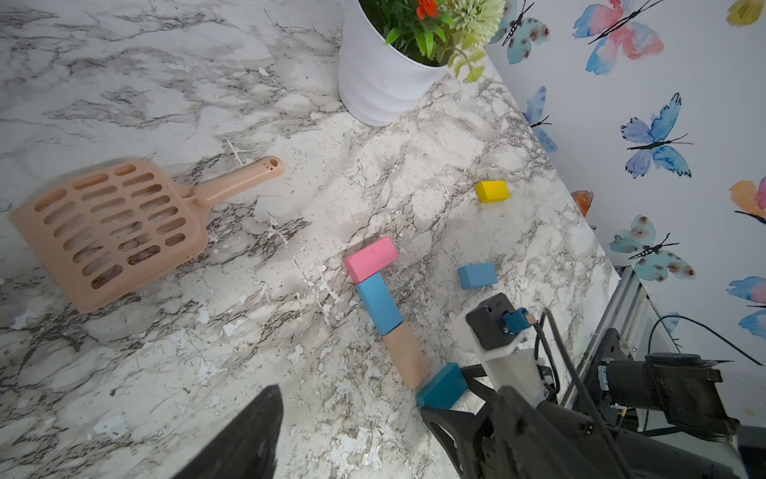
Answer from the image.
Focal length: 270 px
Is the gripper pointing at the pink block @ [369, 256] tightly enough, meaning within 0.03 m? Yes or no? No.
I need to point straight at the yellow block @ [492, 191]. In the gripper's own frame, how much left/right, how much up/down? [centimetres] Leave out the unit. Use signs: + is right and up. (17.5, -3.9)
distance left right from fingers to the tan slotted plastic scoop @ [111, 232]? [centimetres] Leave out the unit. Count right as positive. -20.5
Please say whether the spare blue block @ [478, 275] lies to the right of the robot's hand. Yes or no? Yes.
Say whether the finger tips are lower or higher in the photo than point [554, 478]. Higher.
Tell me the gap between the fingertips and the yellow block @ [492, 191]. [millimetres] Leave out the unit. 410
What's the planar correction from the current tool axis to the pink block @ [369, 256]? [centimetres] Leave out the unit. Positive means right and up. (-1.9, -6.0)
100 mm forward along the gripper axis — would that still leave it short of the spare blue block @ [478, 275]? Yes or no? Yes.
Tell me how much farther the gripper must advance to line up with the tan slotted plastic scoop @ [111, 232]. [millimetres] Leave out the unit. 120
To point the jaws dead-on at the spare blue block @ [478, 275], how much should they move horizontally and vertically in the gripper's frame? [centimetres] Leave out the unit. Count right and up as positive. (12.7, -11.5)
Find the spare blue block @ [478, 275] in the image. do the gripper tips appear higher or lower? Lower.
